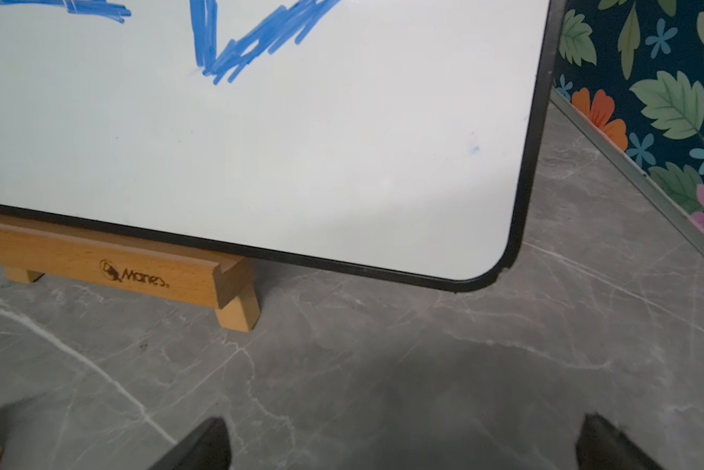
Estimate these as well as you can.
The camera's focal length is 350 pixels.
Projected onto the approach axis, the distance from the fingertips to the wooden easel near [171, 272] comes to 7.4 cm.
I need to move sideways to line up with the wooden easel near [171, 272], and the move is 10.2 cm to the left.
